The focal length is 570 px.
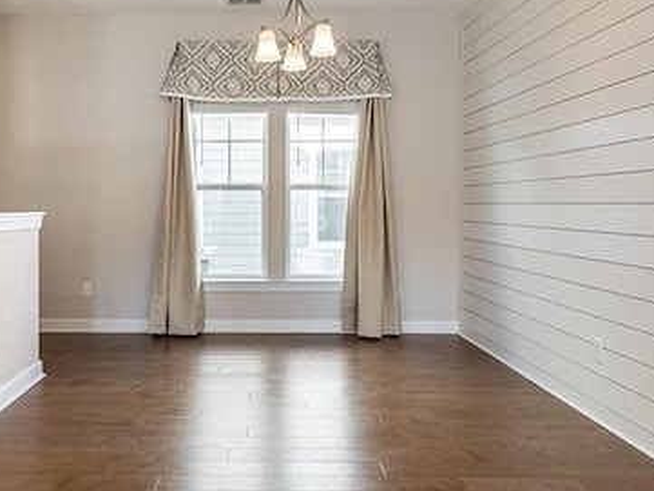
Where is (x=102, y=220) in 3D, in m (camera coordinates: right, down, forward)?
(-1.92, -0.22, 4.63)

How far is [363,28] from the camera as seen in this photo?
473 cm

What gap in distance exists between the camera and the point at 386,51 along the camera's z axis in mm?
4777

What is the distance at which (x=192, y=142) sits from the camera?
15.3 ft

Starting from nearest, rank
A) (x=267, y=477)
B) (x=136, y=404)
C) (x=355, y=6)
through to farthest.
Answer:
1. (x=267, y=477)
2. (x=136, y=404)
3. (x=355, y=6)

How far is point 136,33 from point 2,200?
1.82 m

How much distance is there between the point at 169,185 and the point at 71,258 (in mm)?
1069

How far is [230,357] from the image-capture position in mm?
4029

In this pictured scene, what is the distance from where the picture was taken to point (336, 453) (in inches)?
101

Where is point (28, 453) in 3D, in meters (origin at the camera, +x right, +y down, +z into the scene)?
(-1.32, 0.92, 2.42)

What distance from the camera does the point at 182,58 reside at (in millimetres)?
4525

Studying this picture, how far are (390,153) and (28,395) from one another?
10.8 feet

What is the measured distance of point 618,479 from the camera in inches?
97.7

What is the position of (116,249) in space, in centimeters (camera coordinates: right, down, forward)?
(-180, 3, 466)

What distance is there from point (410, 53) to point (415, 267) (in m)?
1.81

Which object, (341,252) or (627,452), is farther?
(341,252)

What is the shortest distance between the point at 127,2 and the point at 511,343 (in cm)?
379

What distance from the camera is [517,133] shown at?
3.82 metres

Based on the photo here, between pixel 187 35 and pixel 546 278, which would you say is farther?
pixel 187 35

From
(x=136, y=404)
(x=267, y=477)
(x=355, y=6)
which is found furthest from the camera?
(x=355, y=6)

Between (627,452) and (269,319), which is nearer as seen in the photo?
(627,452)

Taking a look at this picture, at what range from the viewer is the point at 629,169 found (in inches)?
108

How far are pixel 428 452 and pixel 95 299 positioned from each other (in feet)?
10.5
